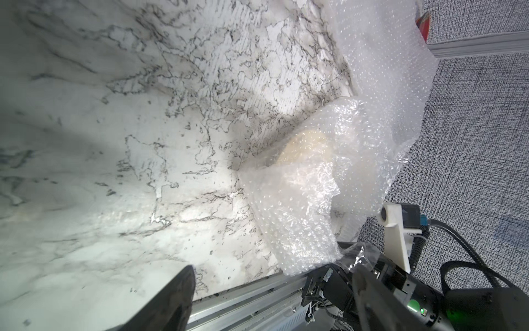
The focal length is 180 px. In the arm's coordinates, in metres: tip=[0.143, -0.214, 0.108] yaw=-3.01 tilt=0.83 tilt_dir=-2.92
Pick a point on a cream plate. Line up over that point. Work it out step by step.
Cream plate: at (306, 146)
Spot straight below the gripper: (186, 200)
Gap right in the picture ≈ 0.120 m
Gap up in the picture ≈ 0.025 m
Picture right, in the arm's axes = (cos(yaw), sin(yaw)) = (cos(-3.01), sin(-3.01)) = (-0.991, -0.131)
Picture up, in the arm's axes = (-sin(yaw), cos(yaw)) = (0.131, -0.991)
Move = gap right × picture right + gap up × picture up = 0.120 × (-0.991, -0.131) + 0.025 × (0.131, -0.991) = (-0.116, -0.040) m
New position = tip + move = (0.143, -0.214) + (-0.116, -0.040) = (0.027, -0.254) m
Distance to move = √((-0.116)² + (-0.040)²) = 0.123 m
Lined up before moving (within 0.02 m)? 0.123 ≥ 0.02, so no
